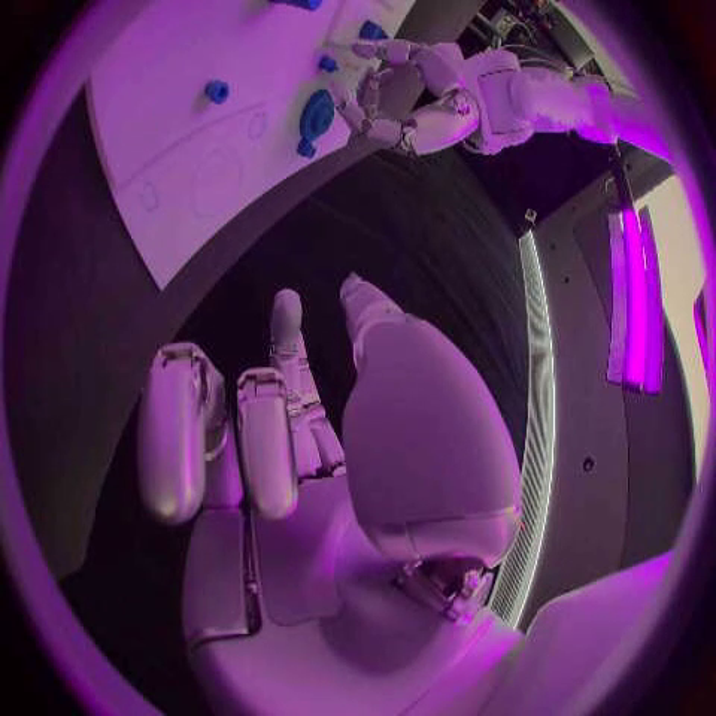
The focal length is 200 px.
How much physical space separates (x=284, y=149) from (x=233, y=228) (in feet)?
0.35

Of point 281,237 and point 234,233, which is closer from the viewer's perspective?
point 234,233

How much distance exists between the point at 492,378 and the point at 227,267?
1.34 m

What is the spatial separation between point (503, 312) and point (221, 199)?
68.16 inches

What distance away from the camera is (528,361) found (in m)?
1.51

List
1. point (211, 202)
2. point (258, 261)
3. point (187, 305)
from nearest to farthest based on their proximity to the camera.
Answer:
1. point (211, 202)
2. point (187, 305)
3. point (258, 261)

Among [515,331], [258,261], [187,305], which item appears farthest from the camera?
[515,331]

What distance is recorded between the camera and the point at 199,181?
0.12 m

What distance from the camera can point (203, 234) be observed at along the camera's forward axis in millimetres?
165

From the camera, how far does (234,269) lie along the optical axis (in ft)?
0.89

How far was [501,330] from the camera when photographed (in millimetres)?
1229

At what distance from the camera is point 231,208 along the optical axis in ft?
0.60

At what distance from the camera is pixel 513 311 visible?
1442 mm

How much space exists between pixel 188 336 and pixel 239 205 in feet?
0.52

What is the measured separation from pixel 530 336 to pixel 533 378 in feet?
1.29

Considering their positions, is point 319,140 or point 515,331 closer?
point 319,140

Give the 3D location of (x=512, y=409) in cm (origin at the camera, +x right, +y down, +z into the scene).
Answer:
(117.3, 31.1, 119.2)

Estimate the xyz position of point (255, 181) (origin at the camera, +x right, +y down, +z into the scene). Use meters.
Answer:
(-0.119, -0.171, 0.190)

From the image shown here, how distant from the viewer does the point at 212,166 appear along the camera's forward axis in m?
0.12

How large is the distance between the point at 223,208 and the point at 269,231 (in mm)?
146

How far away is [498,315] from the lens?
123.2cm

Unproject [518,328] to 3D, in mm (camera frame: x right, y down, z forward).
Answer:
(1487, -204, 1448)
